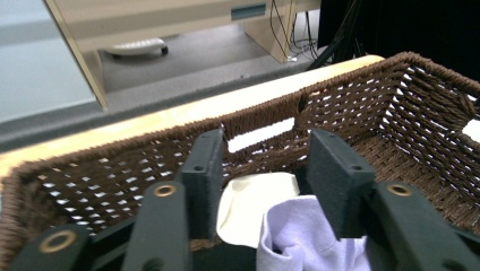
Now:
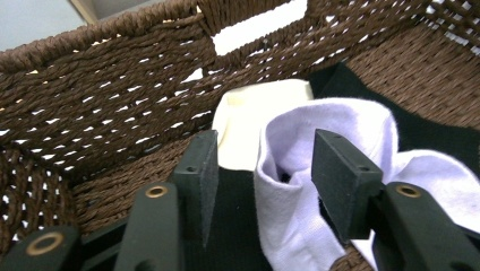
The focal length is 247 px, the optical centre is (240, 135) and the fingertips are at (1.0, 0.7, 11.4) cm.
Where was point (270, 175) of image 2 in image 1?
[269, 248]
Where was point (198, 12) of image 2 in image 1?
[222, 127]
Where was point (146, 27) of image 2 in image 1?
[187, 135]
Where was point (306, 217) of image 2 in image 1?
out of view
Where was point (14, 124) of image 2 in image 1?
[72, 196]
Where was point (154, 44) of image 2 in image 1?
[189, 145]
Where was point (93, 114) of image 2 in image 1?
[131, 191]
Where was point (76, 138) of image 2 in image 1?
[109, 208]
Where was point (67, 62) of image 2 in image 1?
[129, 155]
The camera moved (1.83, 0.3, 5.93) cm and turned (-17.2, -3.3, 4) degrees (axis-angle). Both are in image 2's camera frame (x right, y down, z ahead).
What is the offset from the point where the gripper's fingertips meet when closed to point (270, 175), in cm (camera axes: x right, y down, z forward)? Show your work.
In image 1: (269, 248)
Lens distortion: small
With the camera's turn undone = (269, 248) rotated by (17.2, 3.3, -4) degrees = (285, 165)
Parallax in x = 285 − 270 = 15 px
Pixels from centre = 285 − 240 = 45 px
Depth = (focal length × move right − pixels from centre × move ahead) / parallax = (247 × 1.83 − 45 × 5.93) / 15 = (452.01 − 266.85) / 15 = 185.16 / 15 = 12.3 cm
Right of the camera = (x − centre x) × depth / focal length = (270 − 240) × 12.3 / 247 = 1.5 cm
Down from the camera = (y − centre y) × depth / focal length = (175 − 135) × 12.3 / 247 = 2.0 cm
From the fingertips = (right, down, depth) − fingertips = (1.5, 2.0, 12.3) − (1.0, 0.7, 11.4) = (0.5, 1.3, 0.9) cm
Would closing now pinch that exact spot? maybe
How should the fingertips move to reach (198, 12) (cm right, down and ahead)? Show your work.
In image 1: (222, 127)
Lens distortion: small
With the camera's turn undone = (222, 127) rotated by (17.2, 3.3, -4) degrees = (233, 51)
Parallax in y = 51 − 12 = 39 px
Pixels from centre = 51 − 135 = -84 px
Depth = (focal length × move down − pixels from centre × move ahead) / parallax = (247 × 0.3 − (-84) × 5.93) / 39 = (74.1 − (-498.12)) / 39 = 572.22 / 39 = 14.7 cm
Right of the camera = (x − centre x) × depth / focal length = (198 − 240) × 14.7 / 247 = -2.5 cm
Down from the camera = (y − centre y) × depth / focal length = (12 − 135) × 14.7 / 247 = -7.3 cm
From the fingertips = (right, down, depth) − fingertips = (-2.5, -7.3, 14.7) − (1.0, 0.7, 11.4) = (-3.5, -8.0, 3.3) cm
Would closing now pinch that exact spot? no
